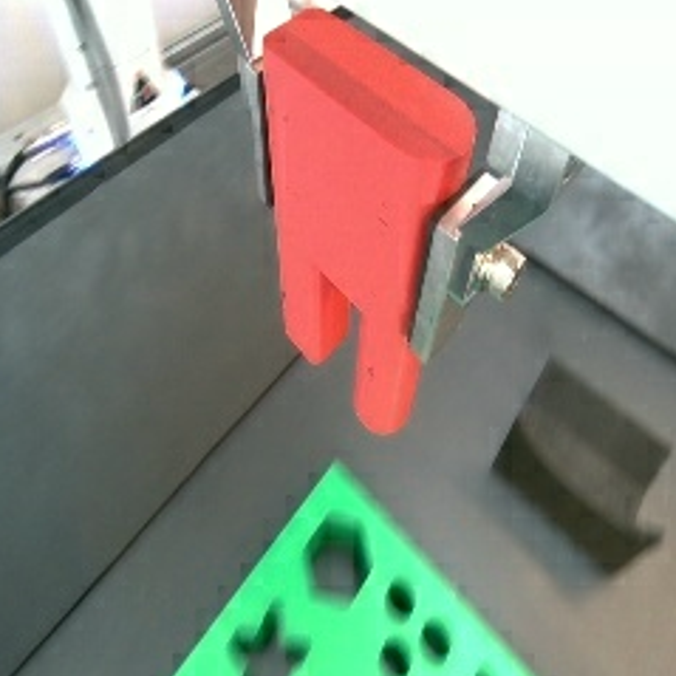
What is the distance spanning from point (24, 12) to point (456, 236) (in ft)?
3.146

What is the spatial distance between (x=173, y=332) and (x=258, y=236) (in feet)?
0.376

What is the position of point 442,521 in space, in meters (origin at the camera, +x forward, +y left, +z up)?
(0.413, -0.097, -0.128)

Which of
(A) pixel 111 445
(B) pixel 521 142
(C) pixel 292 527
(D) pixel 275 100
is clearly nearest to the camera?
(B) pixel 521 142

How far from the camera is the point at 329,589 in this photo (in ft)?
1.245

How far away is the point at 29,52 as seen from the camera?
776 mm

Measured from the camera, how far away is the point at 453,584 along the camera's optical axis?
15.28 inches

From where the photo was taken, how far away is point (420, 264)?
12.6cm

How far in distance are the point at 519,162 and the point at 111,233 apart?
1.215 ft

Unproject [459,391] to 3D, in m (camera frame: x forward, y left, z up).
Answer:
(0.480, -0.130, -0.043)

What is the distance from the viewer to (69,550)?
0.362 meters

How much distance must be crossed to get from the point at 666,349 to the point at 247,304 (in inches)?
18.32

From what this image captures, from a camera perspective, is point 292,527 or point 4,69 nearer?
point 292,527

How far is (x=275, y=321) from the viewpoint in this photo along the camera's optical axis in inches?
18.57

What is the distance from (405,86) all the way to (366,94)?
0.036 ft

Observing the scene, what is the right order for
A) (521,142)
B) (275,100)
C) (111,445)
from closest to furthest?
(521,142) → (275,100) → (111,445)

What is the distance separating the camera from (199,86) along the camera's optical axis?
80.3 centimetres

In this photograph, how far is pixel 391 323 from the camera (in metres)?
0.143

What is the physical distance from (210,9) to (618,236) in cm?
86.3

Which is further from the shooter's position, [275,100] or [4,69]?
[4,69]

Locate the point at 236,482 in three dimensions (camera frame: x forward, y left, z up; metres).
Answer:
(0.425, 0.099, -0.105)

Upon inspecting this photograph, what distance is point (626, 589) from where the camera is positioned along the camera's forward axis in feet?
1.280

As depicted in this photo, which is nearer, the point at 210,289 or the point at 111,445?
the point at 111,445
